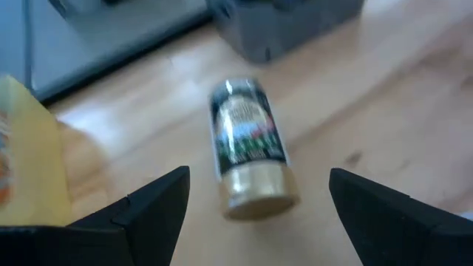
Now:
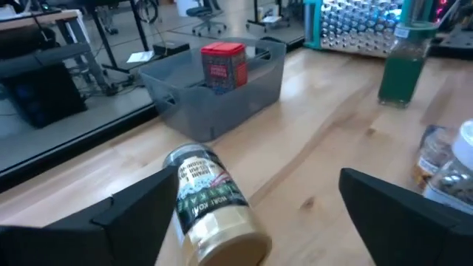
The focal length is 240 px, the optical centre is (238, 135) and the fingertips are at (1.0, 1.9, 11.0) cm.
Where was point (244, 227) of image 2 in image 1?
[275, 188]
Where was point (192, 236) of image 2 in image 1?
[227, 182]
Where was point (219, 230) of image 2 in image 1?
[251, 187]
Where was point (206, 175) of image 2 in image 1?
[249, 123]
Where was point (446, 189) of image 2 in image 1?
out of view
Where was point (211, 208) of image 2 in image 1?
[248, 160]
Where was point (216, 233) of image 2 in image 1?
[248, 189]
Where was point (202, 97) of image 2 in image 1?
[259, 14]
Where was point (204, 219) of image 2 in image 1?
[239, 170]
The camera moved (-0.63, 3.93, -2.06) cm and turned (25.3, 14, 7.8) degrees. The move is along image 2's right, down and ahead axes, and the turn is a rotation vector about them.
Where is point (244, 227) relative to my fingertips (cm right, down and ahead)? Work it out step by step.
Same point in image 1: (275, 188)
Lens distortion: small
Corrected for the turn = (275, 188) rotated by (-25.3, -14, -7.8) degrees = (234, 316)
Shift in y = 316 - 227 = 89 px
Pixels from centre = 316 - 135 = 181 px
Depth = (focal length · move down - pixels from centre · move ahead) / shift = (240 · 3.93 - 181 · (-2.06)) / 89 = (943.2 - (-372.86)) / 89 = 1316.06 / 89 = 14.8 cm
Right of the camera = (x - centre x) · depth / focal length = (244 - 238) · 14.8 / 240 = 0.4 cm
Down from the camera = (y - centre y) · depth / focal length = (227 - 135) · 14.8 / 240 = 5.7 cm
Offset = (right, down, depth) - fingertips = (0.4, 5.7, 14.8) - (1.0, 1.9, 11.0) = (-0.6, 3.8, 3.8) cm
Between the fingers? no
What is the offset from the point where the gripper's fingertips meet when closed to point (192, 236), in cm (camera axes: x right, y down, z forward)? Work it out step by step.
Same point in image 1: (227, 182)
Lens distortion: small
Corrected for the turn = (227, 182) rotated by (-25.3, -14, -7.8) degrees = (173, 324)
Shift in y = 324 - 236 = 88 px
Pixels from centre = 324 - 135 = 189 px
Depth = (focal length · move down - pixels from centre · move ahead) / shift = (240 · 3.93 - 189 · (-2.06)) / 88 = (943.2 - (-389.34)) / 88 = 1332.54 / 88 = 15.1 cm
Right of the camera = (x - centre x) · depth / focal length = (192 - 238) · 15.1 / 240 = -2.9 cm
Down from the camera = (y - centre y) · depth / focal length = (236 - 135) · 15.1 / 240 = 6.4 cm
Offset = (right, down, depth) - fingertips = (-2.9, 6.4, 15.1) - (1.0, 1.9, 11.0) = (-3.9, 4.5, 4.1) cm
Between the fingers? no
